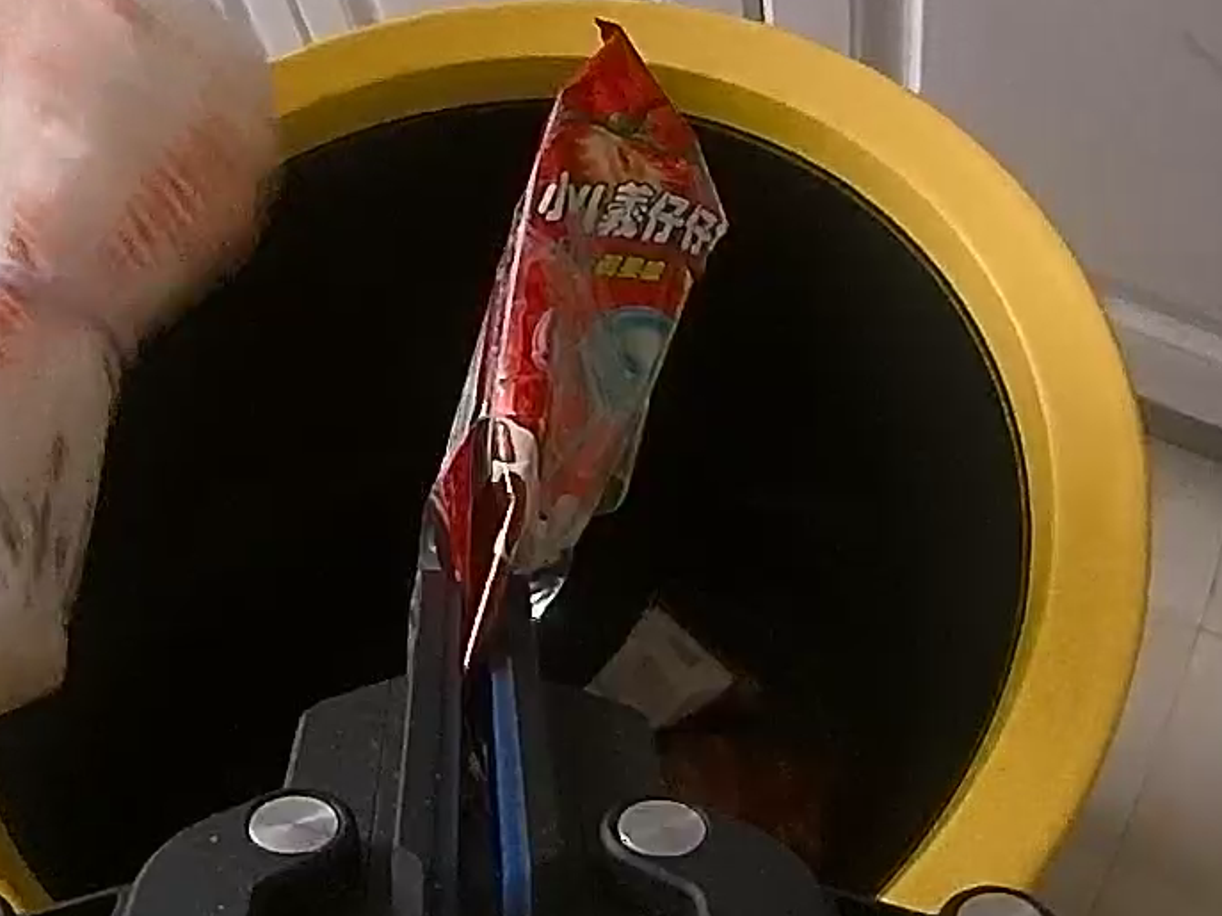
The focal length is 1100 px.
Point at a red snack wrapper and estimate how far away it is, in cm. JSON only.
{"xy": [621, 221], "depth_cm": 14.6}
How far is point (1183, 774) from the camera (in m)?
0.524
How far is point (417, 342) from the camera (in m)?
0.336
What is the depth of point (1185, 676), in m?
0.559
